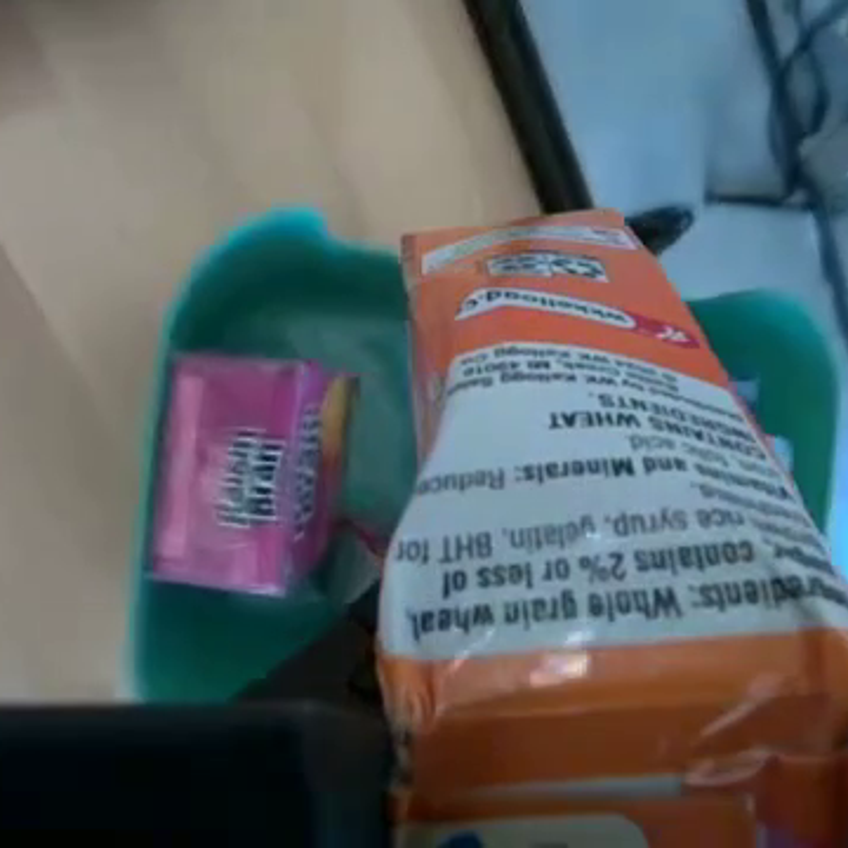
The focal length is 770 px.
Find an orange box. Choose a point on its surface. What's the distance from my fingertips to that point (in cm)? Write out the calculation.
Where the fingertips would meet: pixel (561, 550), depth ≈ 10.9 cm
Orange box: pixel (623, 554), depth ≈ 6.6 cm
Ahead = object depth − fingertip depth = 6.6 − 10.9 = -4.3 cm
Right of the fingertips ≈ 0.1 cm
Down from the fingertips ≈ -0.7 cm
Straight-line distance = √(ahead² + right² + down²) = √((-4.3)² + 0.1² + (-0.7)²) = 4.4 cm
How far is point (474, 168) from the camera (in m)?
0.389
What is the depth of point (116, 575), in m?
0.322
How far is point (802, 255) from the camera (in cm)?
174.6
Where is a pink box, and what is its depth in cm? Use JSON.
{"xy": [248, 472], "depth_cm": 22.6}
